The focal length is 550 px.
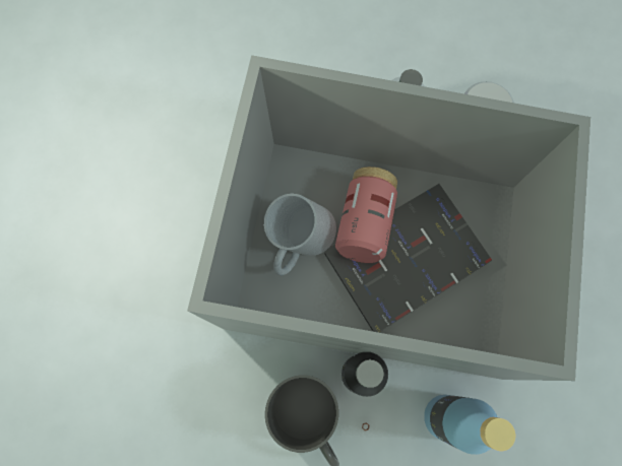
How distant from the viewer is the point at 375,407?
0.744 metres

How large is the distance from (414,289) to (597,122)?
41.6 cm

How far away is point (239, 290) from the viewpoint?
0.773m

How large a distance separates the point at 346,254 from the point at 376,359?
0.166 metres

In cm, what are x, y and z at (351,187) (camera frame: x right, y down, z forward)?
(5.7, -6.4, 76.3)

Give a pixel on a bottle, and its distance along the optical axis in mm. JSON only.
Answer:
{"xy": [365, 374], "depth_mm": 612}

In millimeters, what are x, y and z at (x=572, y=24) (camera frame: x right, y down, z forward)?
(443, -353, 896)

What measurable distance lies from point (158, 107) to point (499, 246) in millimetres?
564

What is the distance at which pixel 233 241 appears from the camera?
2.181ft

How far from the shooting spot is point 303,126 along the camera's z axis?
76.1cm

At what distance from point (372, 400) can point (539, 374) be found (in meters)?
0.268

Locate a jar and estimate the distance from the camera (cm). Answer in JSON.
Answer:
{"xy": [367, 215], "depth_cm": 72.6}

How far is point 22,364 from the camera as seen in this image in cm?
76.6

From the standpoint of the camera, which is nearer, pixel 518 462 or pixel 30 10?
pixel 518 462

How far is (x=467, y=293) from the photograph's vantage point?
0.779 meters

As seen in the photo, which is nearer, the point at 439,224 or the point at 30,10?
the point at 439,224

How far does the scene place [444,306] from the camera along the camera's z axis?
2.543 feet

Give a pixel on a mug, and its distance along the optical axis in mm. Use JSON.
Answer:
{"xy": [296, 226], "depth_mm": 797}

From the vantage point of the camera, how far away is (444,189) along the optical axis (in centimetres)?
82.0
